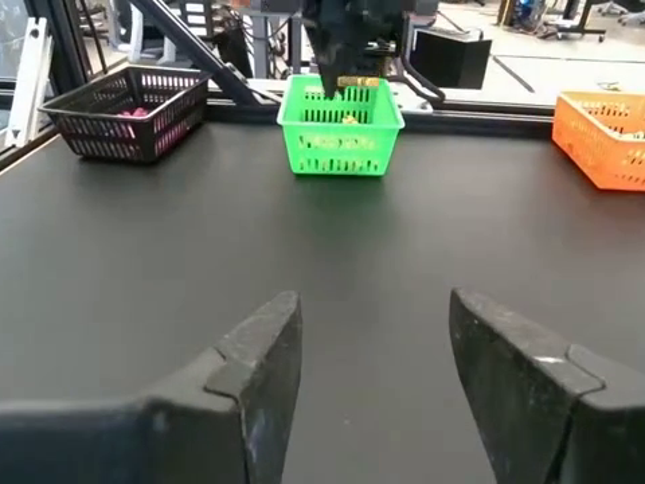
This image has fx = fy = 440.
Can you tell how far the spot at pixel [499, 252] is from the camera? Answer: 12.9 in
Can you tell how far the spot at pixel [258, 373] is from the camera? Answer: 2.7 in
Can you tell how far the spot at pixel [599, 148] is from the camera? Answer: 15.7 in
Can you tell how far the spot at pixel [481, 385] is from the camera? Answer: 3.4 in
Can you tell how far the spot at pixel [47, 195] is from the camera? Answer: 15.2 in
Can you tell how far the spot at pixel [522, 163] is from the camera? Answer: 18.2 in
